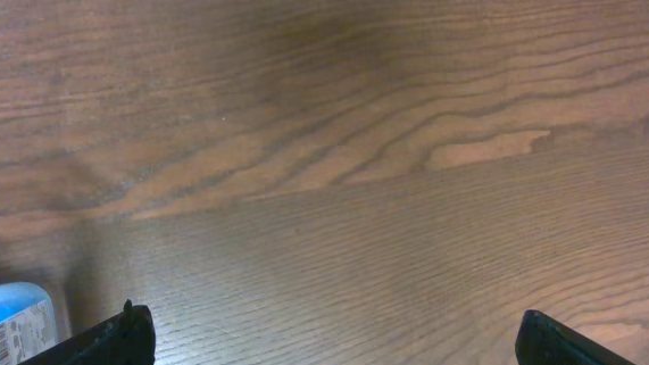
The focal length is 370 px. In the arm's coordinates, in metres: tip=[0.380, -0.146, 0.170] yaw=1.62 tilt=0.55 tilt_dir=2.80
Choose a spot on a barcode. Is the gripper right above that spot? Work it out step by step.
Barcode: at (0, 329)
Spot straight below the gripper: (279, 269)
Error right in the image ≈ -0.148 m
Error up in the image ≈ -0.024 m
Image right, in the arm's axes = (cos(yaw), sin(yaw)) = (cos(1.62), sin(1.62)) = (-0.049, 0.999)
Image up, in the arm's axes = (-sin(yaw), cos(yaw)) = (-0.999, -0.049)
Move = error right × image right + error up × image up = -0.148 × (-0.049, 0.999) + (-0.024) × (-0.999, -0.049) = (0.031, -0.147) m
New position = tip + move = (0.380, -0.146) + (0.031, -0.147) = (0.411, -0.293) m
Distance to move = √(0.031² + (-0.147)²) = 0.150 m
Lined up (within 0.02 m)? 0.150 ≥ 0.02, so no
